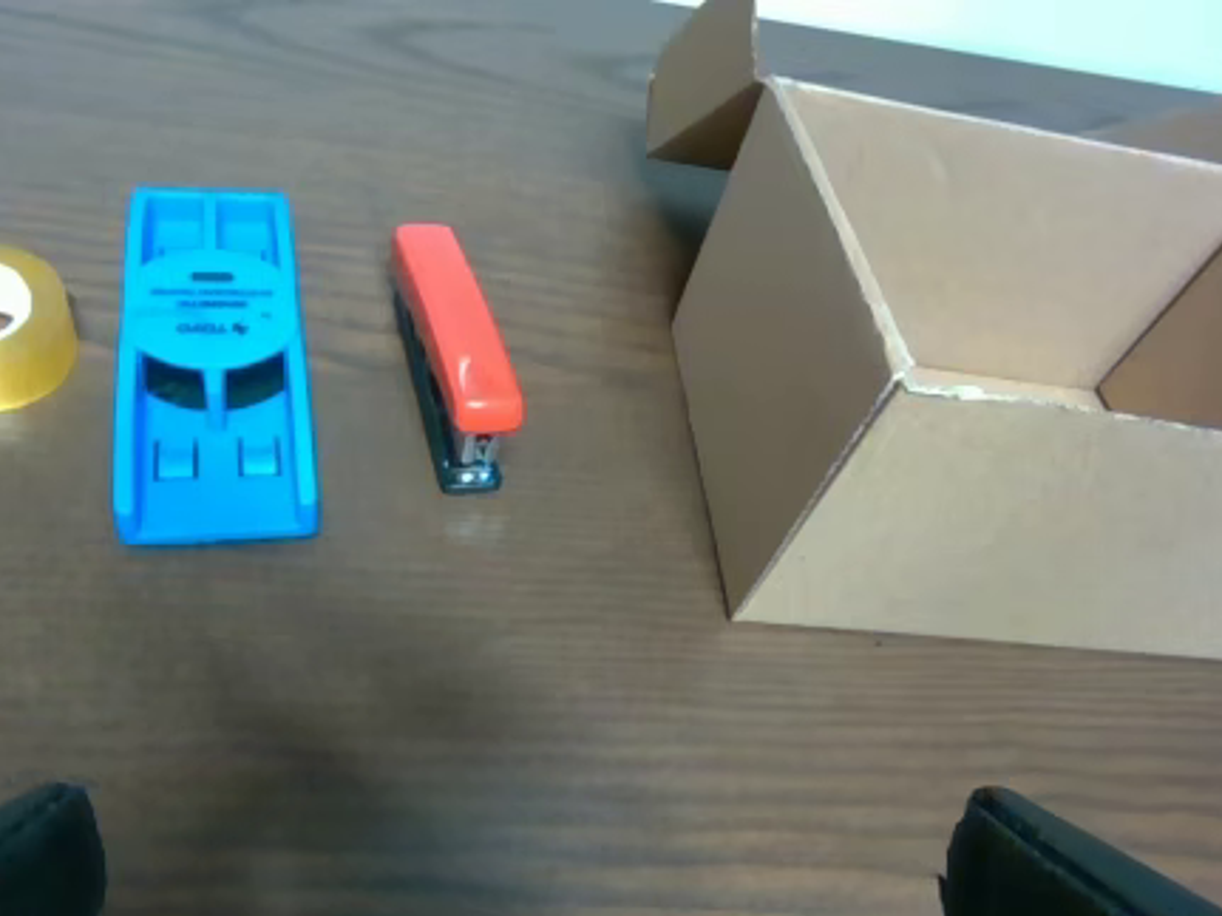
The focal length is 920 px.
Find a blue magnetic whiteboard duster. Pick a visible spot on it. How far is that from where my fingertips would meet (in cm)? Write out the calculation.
Where the fingertips would meet: pixel (507, 837), depth ≈ 9.5 cm
Blue magnetic whiteboard duster: pixel (211, 395), depth ≈ 26.1 cm
Forward = object depth - fingertip depth = 26.1 - 9.5 = 16.6 cm
Right of the fingertips ≈ -8.6 cm
Down from the fingertips ≈ -6.7 cm
Distance = √(forward² + right² + down²) = √(16.6² + (-8.6)² + (-6.7)²) = 19.9 cm
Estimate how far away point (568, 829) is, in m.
0.22
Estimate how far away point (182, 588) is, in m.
0.24
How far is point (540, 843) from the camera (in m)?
0.22
